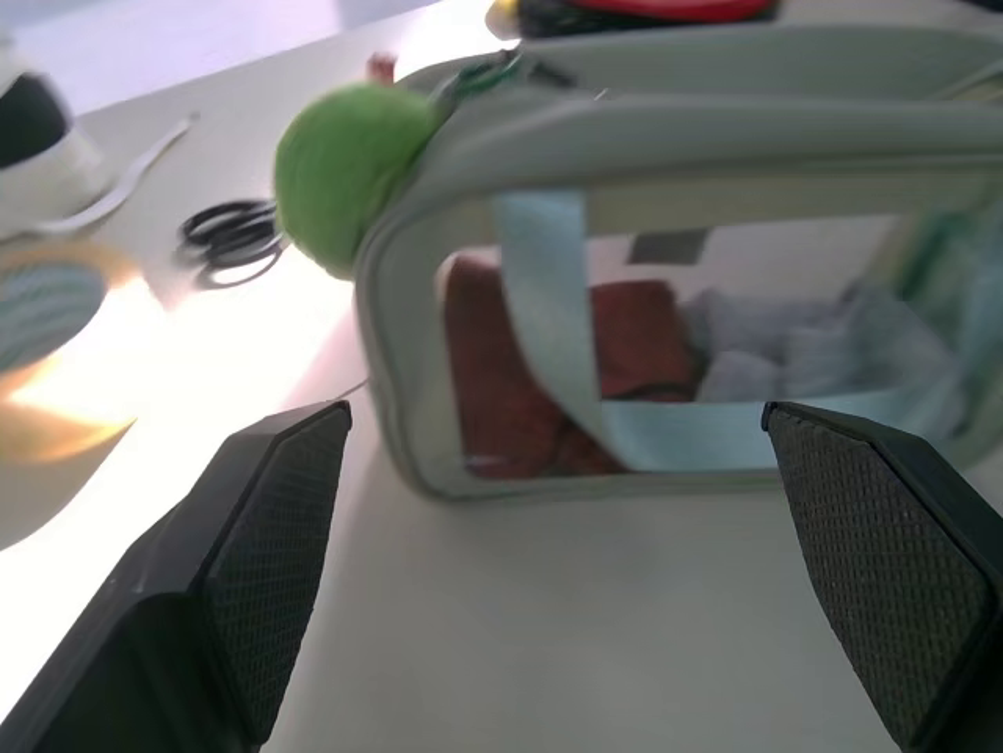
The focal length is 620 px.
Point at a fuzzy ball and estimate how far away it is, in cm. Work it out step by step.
Location: (347, 152)
Opposite edges: (286, 132), (392, 194)
Size in the image = √((392 − 286)² + (194 − 132)²) = 123 px
Actual size ≈ 3.4 cm
Depth = focal length × actual size ÷ size in the image = 620 × 3.4 ÷ 123 = 17.1 cm
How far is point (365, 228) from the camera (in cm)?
16.6
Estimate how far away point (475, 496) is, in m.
0.26
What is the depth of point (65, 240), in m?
0.43
